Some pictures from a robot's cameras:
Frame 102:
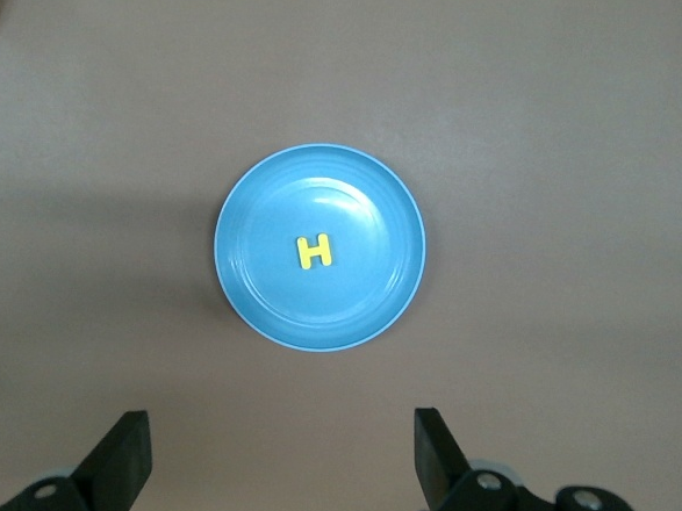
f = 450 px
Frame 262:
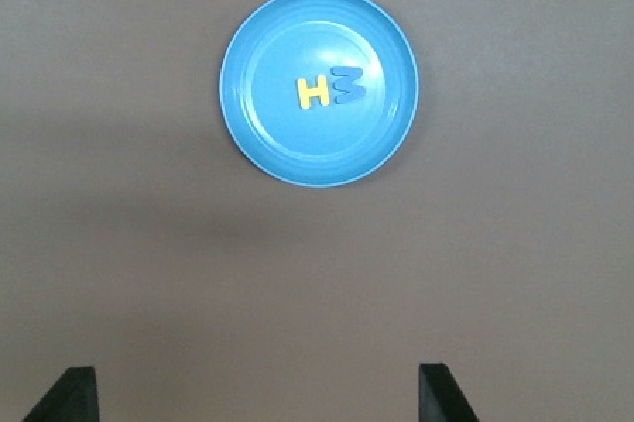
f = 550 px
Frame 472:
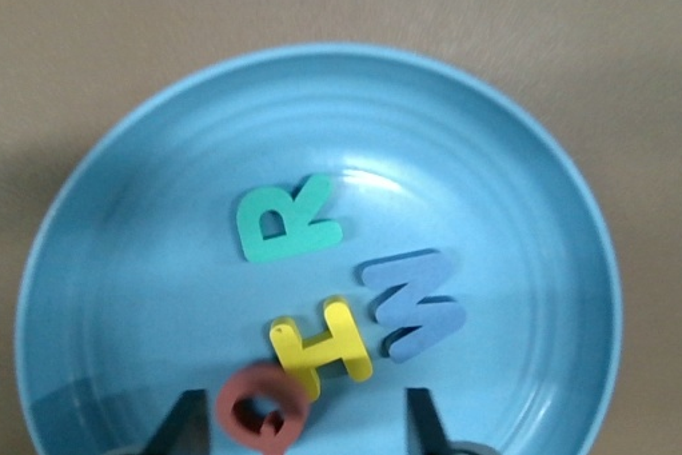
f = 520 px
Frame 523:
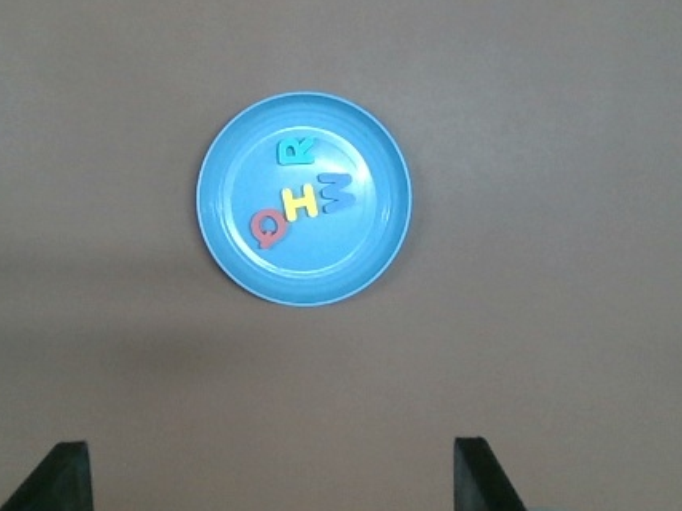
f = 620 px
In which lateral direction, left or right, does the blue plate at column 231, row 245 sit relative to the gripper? left
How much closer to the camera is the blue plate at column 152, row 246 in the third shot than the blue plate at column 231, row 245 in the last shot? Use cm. 41.0 centimeters
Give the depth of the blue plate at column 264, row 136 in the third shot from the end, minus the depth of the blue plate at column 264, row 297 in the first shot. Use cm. 12.6 centimeters
